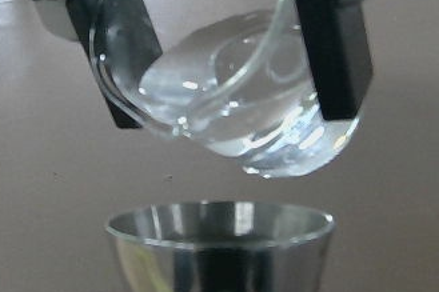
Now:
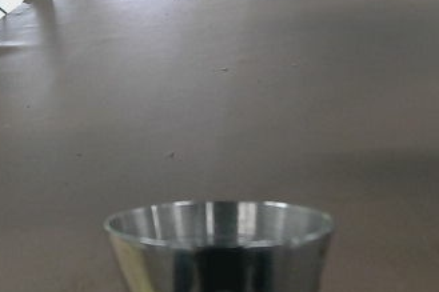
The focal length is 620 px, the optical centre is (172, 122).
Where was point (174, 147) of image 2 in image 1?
[173, 165]
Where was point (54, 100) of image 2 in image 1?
[25, 96]
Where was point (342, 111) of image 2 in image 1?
[378, 121]
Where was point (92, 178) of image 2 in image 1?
[72, 206]
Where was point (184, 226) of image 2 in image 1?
moved
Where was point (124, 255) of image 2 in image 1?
on the gripper
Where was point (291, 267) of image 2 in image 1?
on the gripper
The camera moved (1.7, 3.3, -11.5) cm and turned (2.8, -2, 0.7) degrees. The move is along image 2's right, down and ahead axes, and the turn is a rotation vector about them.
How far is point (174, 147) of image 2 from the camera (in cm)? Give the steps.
In image 1: (173, 165)
Lens distortion: small
With the camera's turn undone = (173, 165) rotated by (-2.8, 2, -0.7) degrees = (195, 195)
Disparity in y = 195 − 147 = 48 px
Pixels from centre = 195 − 122 = 73 px
Depth = (focal length × move down − pixels from centre × move ahead) ÷ disparity = (620 × 3.3 − 73 × (-11.5)) ÷ 48 = (2046 − (-839.5)) ÷ 48 = 2885.5 ÷ 48 = 60.1 cm
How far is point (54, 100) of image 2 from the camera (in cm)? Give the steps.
In image 1: (25, 96)
Lens distortion: small
With the camera's turn undone = (25, 96) rotated by (-2.8, 2, -0.7) degrees = (48, 128)
Disparity in y = 128 − 100 = 28 px
Pixels from centre = 128 − 122 = 6 px
Depth = (focal length × move down − pixels from centre × move ahead) ÷ disparity = (620 × 3.3 − 6 × (-11.5)) ÷ 28 = (2046 − (-69)) ÷ 28 = 2115 ÷ 28 = 75.5 cm
